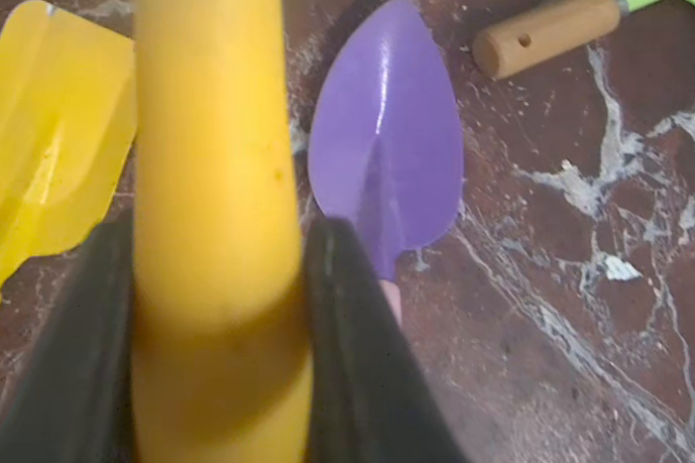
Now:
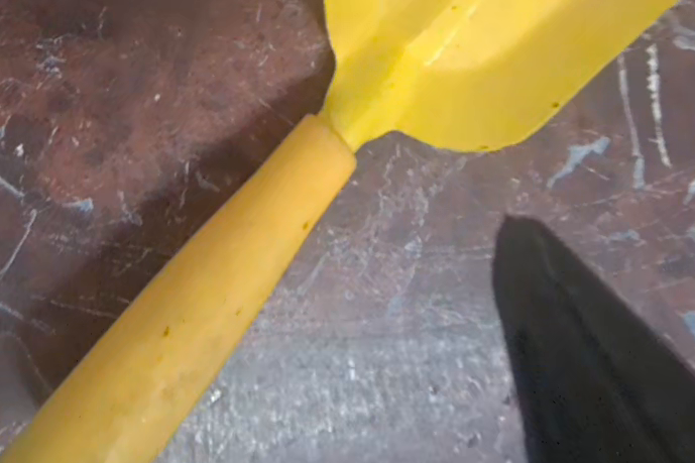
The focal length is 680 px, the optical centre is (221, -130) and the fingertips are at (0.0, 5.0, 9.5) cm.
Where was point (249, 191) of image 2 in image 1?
out of view
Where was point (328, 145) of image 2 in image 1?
out of view
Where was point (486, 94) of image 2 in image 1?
[83, 200]
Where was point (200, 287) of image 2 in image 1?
out of view
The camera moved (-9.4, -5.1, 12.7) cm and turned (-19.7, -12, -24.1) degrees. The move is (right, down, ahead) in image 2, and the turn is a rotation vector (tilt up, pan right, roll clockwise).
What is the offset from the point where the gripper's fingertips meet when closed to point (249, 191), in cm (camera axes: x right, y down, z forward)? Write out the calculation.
In image 1: out of view, so can't triangulate
Depth by eye ≈ 16.8 cm
Right of the camera ≈ 0.7 cm
Down from the camera ≈ 7.4 cm
Offset = (right, down, depth) − fingertips = (0.7, 7.4, 16.8) − (0.0, 5.0, 9.5) = (0.7, 2.4, 7.3) cm
Between the fingers? no
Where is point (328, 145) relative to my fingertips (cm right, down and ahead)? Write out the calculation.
In image 1: out of view, so can't triangulate
Depth by eye ≈ 17.0 cm
Right of the camera ≈ 2.7 cm
Down from the camera ≈ 6.4 cm
Offset = (right, down, depth) − fingertips = (2.7, 6.4, 17.0) − (0.0, 5.0, 9.5) = (2.7, 1.4, 7.5) cm
Between the fingers? no
